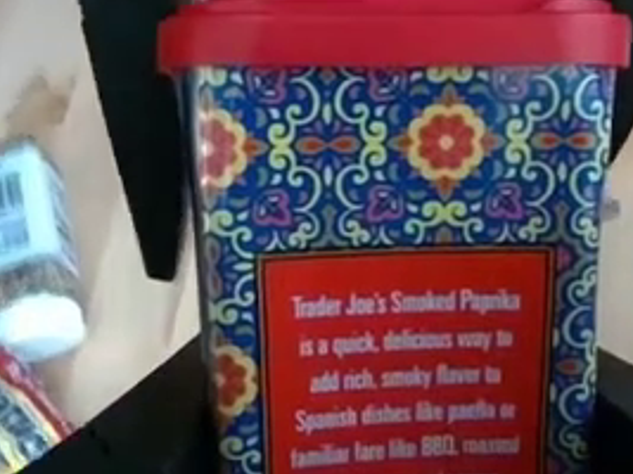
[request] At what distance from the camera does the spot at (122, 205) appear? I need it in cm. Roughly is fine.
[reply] 42
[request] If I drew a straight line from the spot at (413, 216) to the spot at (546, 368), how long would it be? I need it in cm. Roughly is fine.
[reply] 2
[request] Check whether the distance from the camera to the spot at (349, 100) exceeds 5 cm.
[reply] Yes.
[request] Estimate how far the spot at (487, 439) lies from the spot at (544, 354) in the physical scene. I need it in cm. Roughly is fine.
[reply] 1
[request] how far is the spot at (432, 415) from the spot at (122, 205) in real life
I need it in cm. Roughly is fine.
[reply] 36
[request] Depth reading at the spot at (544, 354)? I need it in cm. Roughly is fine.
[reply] 8
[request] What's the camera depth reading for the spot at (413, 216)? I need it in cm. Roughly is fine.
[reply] 7
